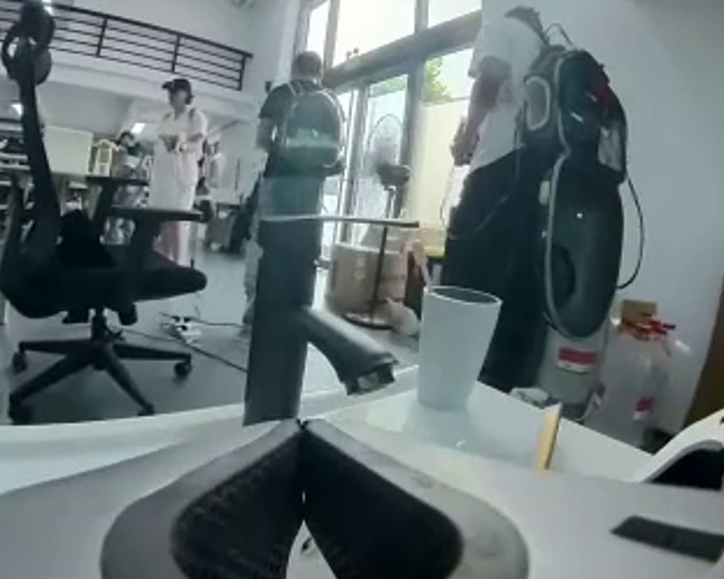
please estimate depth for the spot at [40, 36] Approximately 0.53 metres.
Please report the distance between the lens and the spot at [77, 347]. It's 0.96 metres away.
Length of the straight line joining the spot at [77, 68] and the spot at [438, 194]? About 5.67 metres.
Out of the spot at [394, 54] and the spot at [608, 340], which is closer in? That would be the spot at [608, 340].
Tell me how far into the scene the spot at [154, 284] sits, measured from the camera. I'd estimate 0.88 metres.
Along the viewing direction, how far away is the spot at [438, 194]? Depth: 3.49 metres.
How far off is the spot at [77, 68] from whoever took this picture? Maybe 3.71 metres.
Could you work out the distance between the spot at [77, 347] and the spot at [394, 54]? Close to 4.13 metres.
